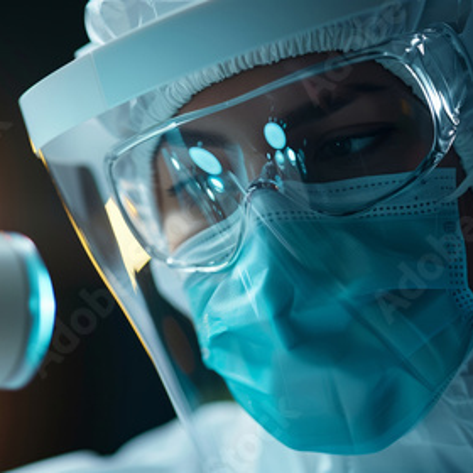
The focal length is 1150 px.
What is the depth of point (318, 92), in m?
0.55
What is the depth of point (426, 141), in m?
0.55
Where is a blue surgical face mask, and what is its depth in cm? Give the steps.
Location: (340, 315)
Opposite edges: (215, 369), (465, 260)
Apparent span = √((465 − 215)² + (369 − 260)²) = 273 px
Real span ≈ 13.1 cm
Depth = focal length × real span / apparent span = 1150 × 13.1 / 273 = 55.2 cm
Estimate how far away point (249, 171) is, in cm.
56.9
